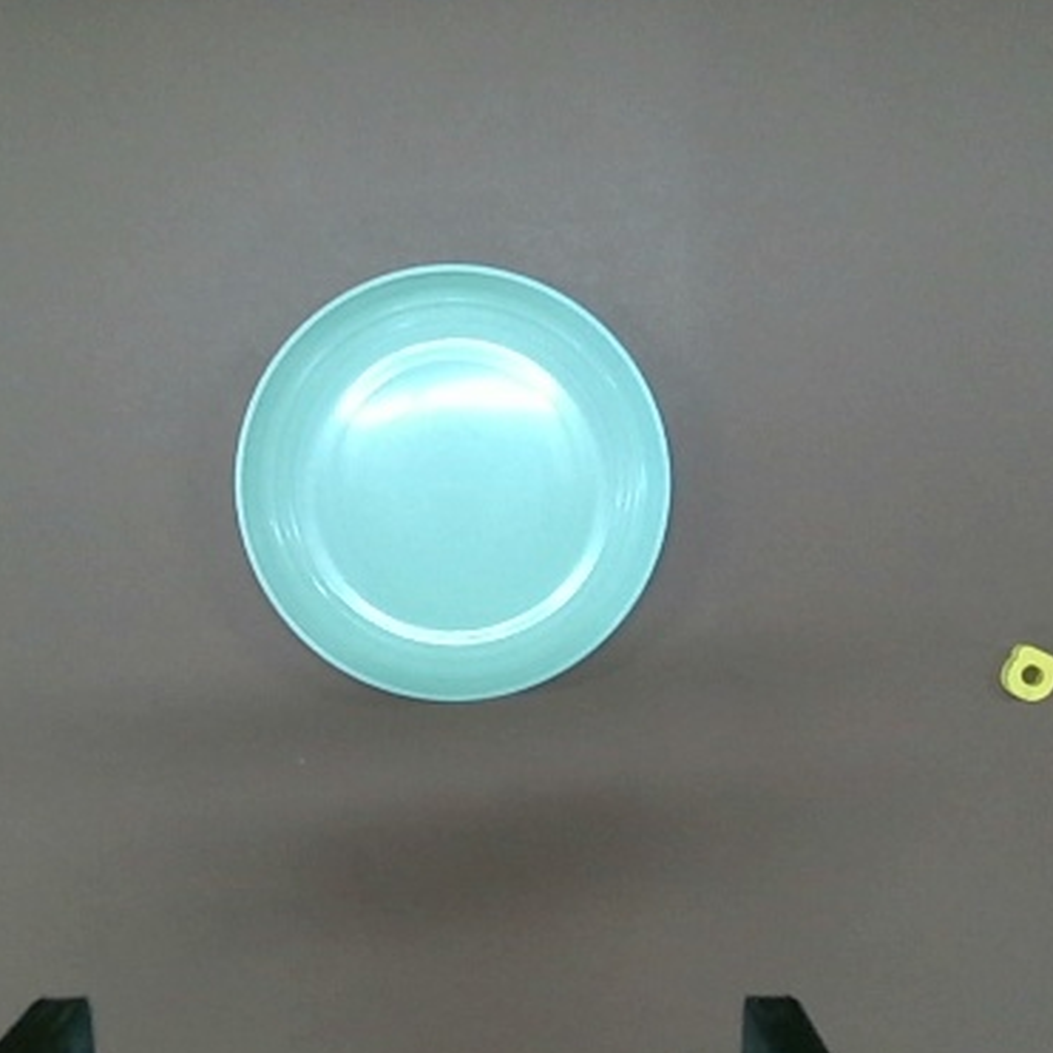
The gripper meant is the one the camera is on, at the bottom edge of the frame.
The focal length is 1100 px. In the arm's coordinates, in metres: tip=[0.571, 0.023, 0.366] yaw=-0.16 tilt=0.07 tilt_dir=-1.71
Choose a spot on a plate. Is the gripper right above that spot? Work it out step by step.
Plate: pixel (455, 472)
Going straight down, the gripper lands at: (469, 618)
Error right in the picture ≈ -0.004 m
Error up in the picture ≈ 0.069 m
Picture right, in the arm's axes = (cos(yaw), sin(yaw)) = (cos(-0.16), sin(-0.16)) = (0.987, -0.159)
Picture up, in the arm's axes = (-sin(yaw), cos(yaw)) = (0.159, 0.987)
Move = error right × picture right + error up × picture up = -0.004 × (0.987, -0.159) + 0.069 × (0.159, 0.987) = (0.007, 0.069) m
New position = tip + move = (0.571, 0.023) + (0.007, 0.069) = (0.578, 0.092) m
Length of the move = √(0.007² + 0.069²) = 0.069 m
Lined up (within 0.02 m)? 0.069 ≥ 0.02, so no
